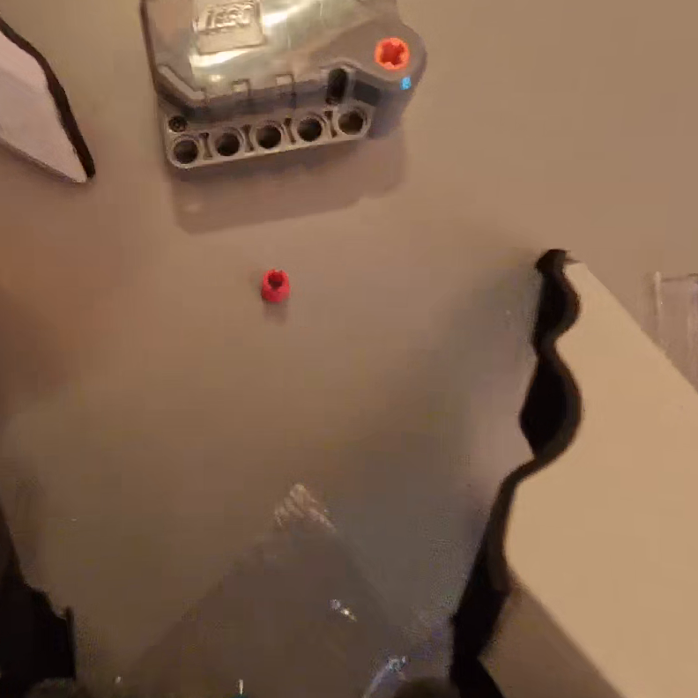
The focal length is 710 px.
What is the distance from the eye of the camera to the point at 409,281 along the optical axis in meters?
0.151

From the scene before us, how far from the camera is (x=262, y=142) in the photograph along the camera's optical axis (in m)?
0.138

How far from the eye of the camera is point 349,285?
149mm

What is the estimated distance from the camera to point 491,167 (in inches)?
6.11

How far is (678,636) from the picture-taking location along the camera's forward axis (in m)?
0.071

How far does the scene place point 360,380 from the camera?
14.8 centimetres

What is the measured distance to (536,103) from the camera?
0.158 m

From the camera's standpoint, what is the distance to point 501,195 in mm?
155

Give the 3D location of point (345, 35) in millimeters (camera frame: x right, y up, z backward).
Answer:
(-2, 58, -128)

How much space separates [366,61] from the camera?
0.128 metres
